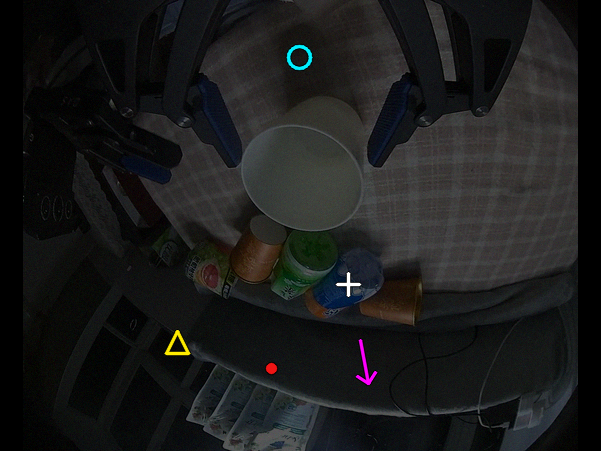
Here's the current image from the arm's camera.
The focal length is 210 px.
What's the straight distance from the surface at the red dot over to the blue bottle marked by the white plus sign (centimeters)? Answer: About 23.4 cm
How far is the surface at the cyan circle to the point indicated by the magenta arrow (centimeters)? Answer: About 41.5 cm
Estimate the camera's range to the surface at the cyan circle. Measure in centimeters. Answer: About 14.7 cm
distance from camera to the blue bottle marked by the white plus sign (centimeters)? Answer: About 23.4 cm
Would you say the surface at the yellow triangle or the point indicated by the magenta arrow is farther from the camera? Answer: The surface at the yellow triangle
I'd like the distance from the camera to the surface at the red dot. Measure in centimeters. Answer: About 31.2 cm
